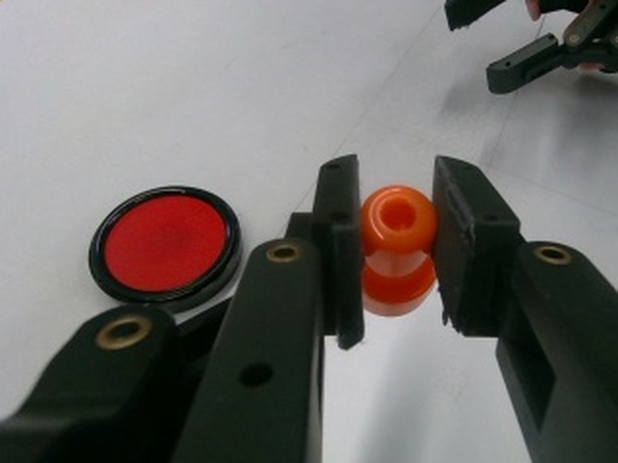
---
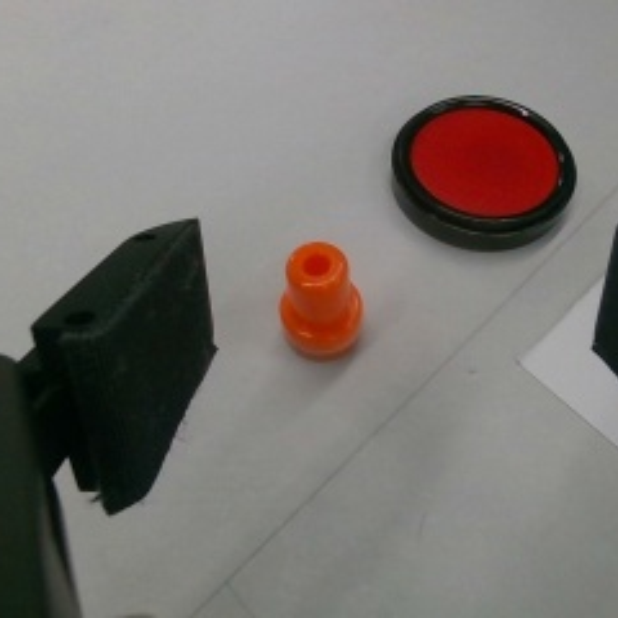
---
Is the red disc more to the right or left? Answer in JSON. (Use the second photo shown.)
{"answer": "right"}
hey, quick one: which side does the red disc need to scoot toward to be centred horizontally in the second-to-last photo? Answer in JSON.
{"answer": "right"}
